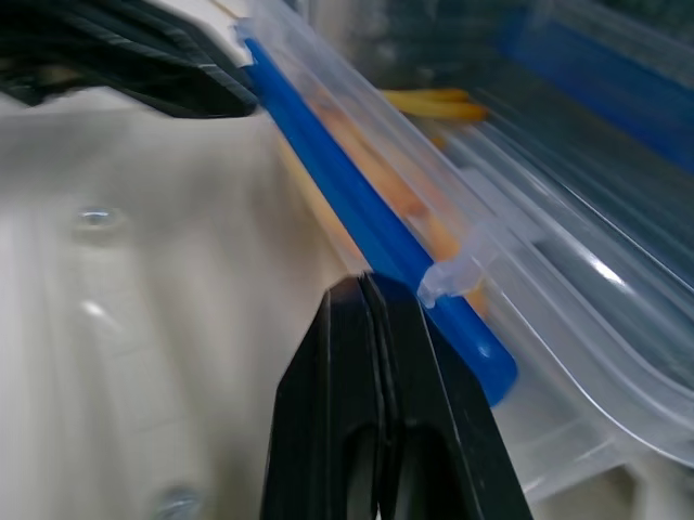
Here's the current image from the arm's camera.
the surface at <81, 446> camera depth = 5 inches
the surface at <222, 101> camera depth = 5 inches
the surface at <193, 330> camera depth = 6 inches
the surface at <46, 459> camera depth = 5 inches
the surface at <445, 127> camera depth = 10 inches
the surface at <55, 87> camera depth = 5 inches
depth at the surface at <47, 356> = 6 inches
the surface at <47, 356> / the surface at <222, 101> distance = 4 inches
